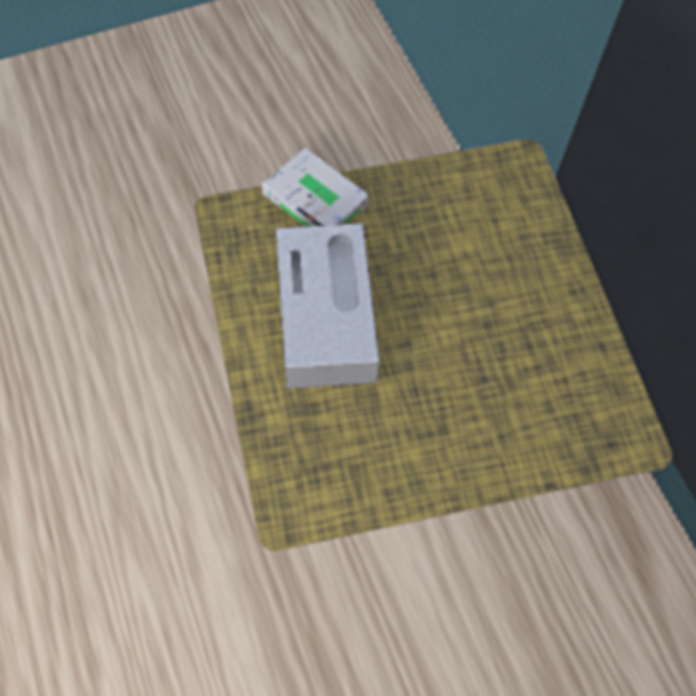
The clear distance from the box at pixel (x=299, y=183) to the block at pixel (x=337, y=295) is 7 millimetres.
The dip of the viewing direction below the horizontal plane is 63°.
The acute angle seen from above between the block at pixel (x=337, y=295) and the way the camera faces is 9°.
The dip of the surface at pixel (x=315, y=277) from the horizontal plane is 0°.
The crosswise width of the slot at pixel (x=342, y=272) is 18 millimetres.
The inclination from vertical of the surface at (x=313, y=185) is 90°.
